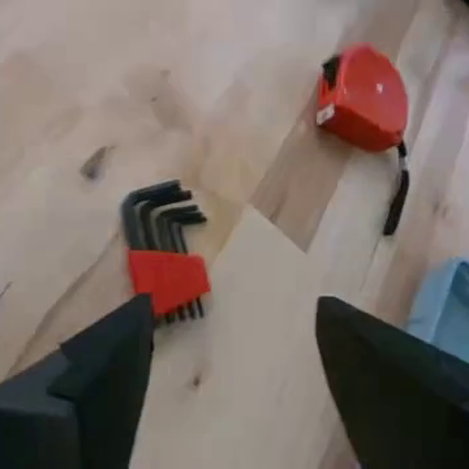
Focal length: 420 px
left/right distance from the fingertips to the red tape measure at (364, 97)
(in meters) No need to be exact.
0.09 metres to the right.
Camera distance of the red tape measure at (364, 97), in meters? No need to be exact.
0.25 metres.
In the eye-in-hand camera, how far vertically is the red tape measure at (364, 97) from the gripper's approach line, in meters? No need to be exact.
0.05 metres up.
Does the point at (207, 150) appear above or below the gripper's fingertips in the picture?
Above.
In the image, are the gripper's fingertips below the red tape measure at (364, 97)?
Yes.
